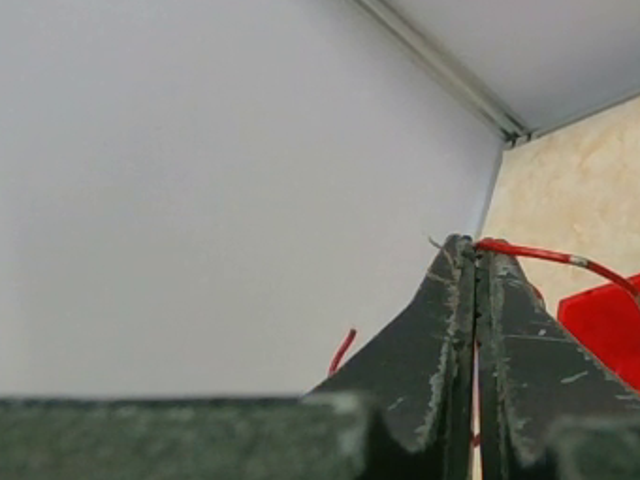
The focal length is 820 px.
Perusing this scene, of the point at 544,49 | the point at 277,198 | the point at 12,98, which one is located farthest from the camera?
the point at 544,49

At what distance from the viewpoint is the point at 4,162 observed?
766 millimetres

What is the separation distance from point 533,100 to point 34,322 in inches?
26.60

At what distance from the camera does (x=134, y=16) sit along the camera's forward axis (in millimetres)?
868

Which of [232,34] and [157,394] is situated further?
[232,34]

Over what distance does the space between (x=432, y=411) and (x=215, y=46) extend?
879 mm

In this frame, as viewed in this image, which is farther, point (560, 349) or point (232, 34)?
point (232, 34)

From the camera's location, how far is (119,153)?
82.6 cm

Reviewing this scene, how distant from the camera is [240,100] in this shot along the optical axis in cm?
91.4

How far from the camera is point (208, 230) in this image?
85.9 centimetres

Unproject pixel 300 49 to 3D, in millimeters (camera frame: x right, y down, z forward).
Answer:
(-22, -228, 977)

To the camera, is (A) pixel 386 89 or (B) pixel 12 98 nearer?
(B) pixel 12 98

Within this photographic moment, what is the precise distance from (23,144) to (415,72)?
505 mm

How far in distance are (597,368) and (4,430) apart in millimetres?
63

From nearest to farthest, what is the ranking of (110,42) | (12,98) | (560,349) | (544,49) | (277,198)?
(560,349) → (12,98) → (110,42) → (277,198) → (544,49)

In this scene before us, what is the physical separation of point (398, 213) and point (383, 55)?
0.703 feet

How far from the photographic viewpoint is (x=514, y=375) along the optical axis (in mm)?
85

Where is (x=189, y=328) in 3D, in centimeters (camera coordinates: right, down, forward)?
(-11.9, 8.2, 82.5)

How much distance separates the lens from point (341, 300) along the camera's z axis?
92.7 cm

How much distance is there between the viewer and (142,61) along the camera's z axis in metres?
0.860

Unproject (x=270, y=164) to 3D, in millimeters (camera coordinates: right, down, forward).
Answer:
(-51, -84, 916)

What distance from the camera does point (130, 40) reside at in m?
0.858

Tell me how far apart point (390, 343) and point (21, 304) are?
2.300 feet
